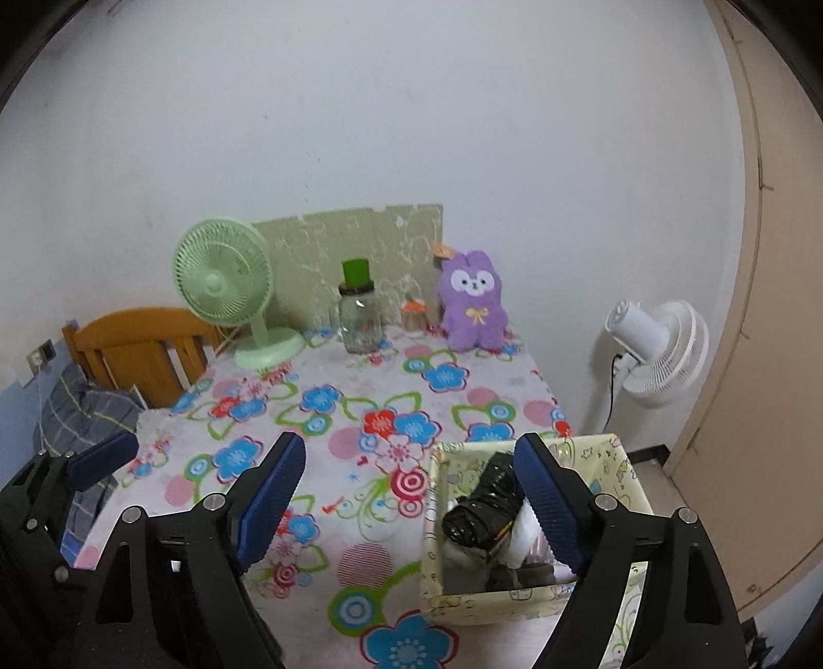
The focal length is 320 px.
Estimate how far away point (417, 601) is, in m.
0.23
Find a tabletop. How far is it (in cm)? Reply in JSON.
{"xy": [360, 412], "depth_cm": 48.1}
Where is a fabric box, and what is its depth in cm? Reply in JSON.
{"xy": [535, 600], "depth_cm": 14.6}
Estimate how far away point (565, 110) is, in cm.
50.2
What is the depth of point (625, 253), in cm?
66.4
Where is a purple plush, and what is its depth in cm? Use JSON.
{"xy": [473, 301], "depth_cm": 61.1}
